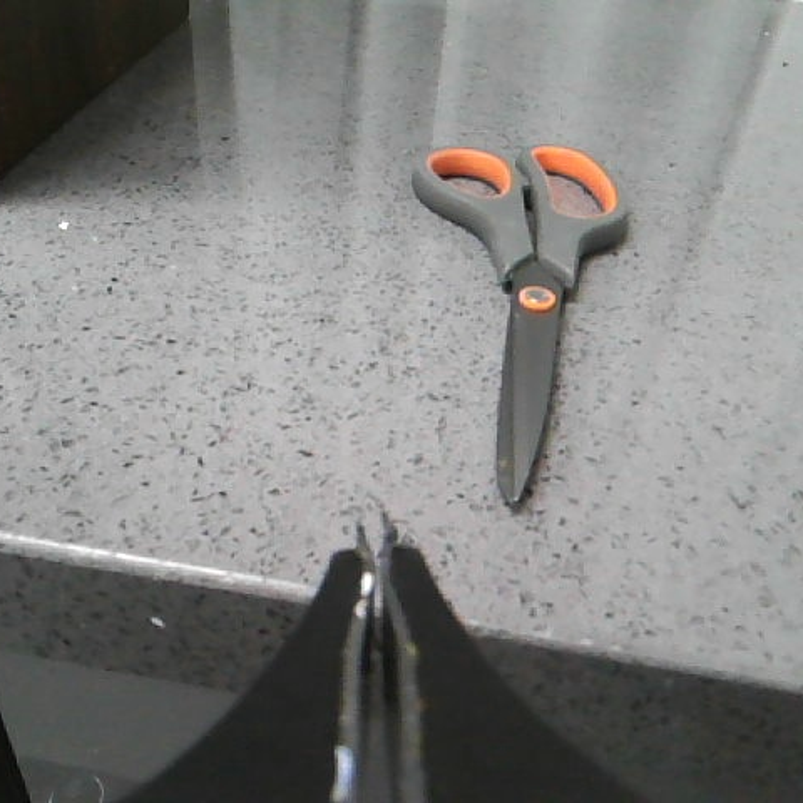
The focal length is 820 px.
how far ahead along the gripper direction is the scissors at (589,225)
A: 6 cm B: 19 cm C: 11 cm D: 33 cm
=> B
You're trying to reach the scissors at (589,225). Move left or right?
A: right B: left
=> A
